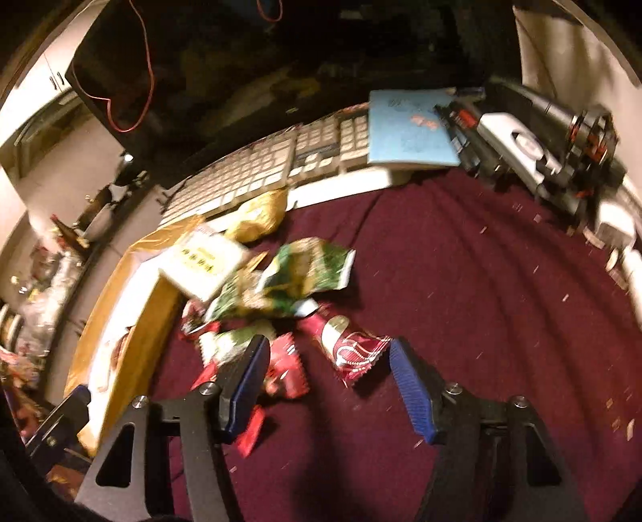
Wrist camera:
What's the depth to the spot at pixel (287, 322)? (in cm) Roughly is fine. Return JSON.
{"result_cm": 17}
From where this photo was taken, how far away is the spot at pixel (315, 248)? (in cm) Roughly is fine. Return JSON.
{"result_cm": 16}
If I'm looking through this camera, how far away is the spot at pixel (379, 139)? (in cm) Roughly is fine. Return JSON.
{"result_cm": 22}
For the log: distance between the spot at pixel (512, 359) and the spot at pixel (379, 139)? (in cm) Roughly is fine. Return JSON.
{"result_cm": 22}
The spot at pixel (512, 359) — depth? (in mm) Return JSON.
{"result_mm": 98}
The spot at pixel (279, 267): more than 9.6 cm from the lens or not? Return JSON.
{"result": true}
